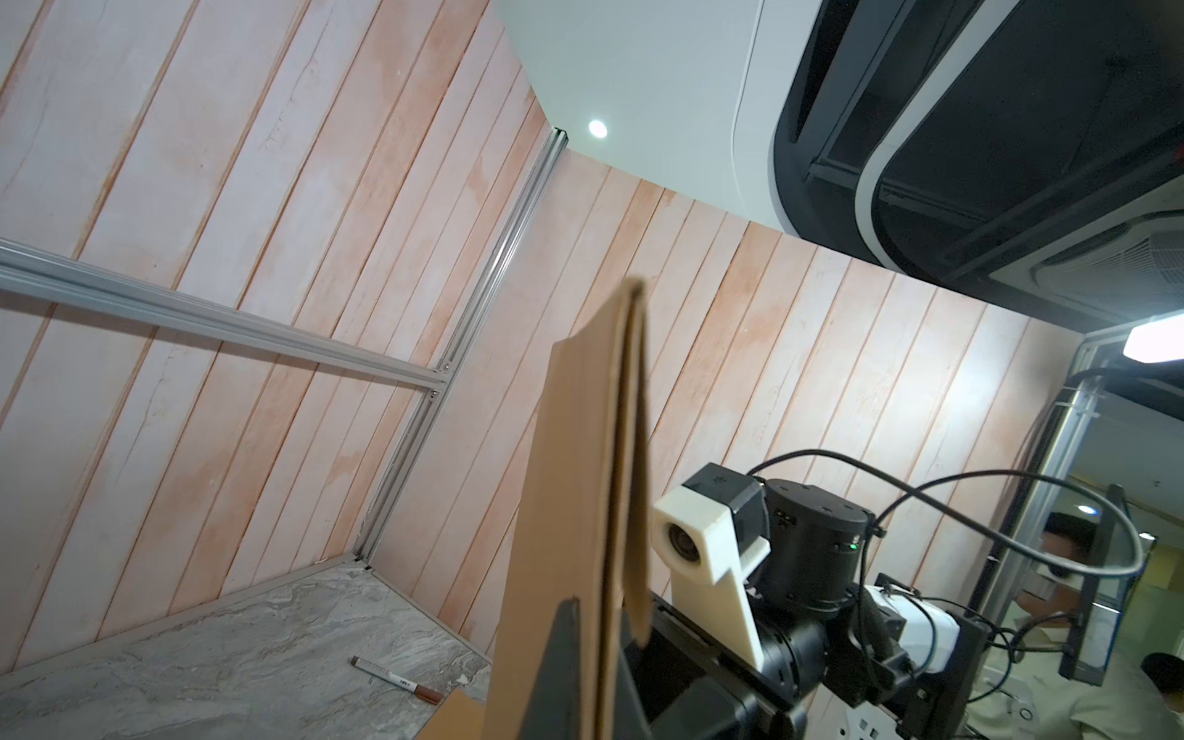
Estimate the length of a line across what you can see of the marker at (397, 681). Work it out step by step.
True size ≈ 14.1 cm
Edges: (350, 660), (441, 701)
Size in pixels = √((441 − 350)² + (701 − 660)²) = 100 px
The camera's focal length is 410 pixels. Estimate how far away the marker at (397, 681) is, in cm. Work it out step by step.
Depth = focal length × true size / size in pixels = 410 × 14.1 / 100 = 57.8 cm
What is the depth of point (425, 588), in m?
0.844
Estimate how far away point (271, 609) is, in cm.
61.0
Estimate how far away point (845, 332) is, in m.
0.777
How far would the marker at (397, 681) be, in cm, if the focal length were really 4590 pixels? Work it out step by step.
Depth = focal length × true size / size in pixels = 4590 × 14.1 / 100 = 647.2 cm
